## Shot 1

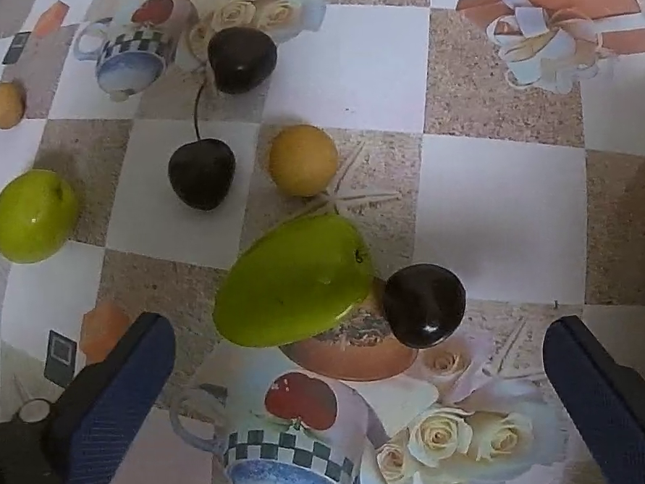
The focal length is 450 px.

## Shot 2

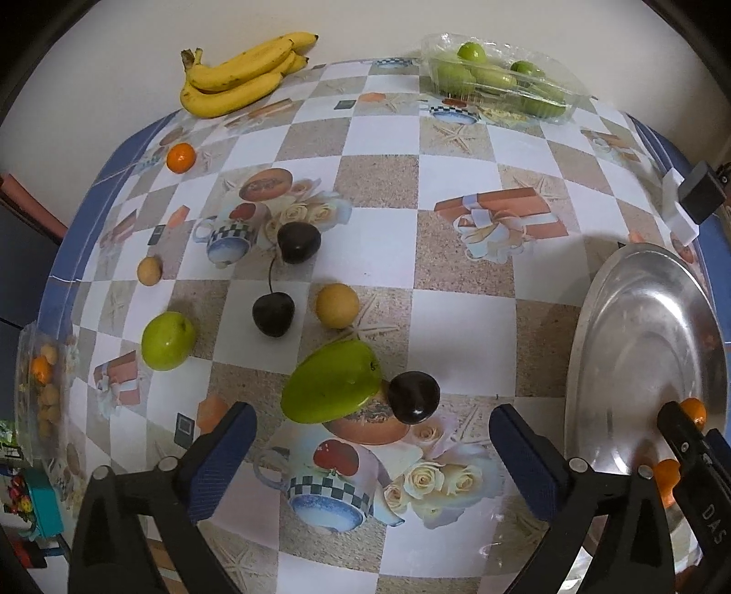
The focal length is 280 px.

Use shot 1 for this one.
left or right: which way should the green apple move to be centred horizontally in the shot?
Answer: Right
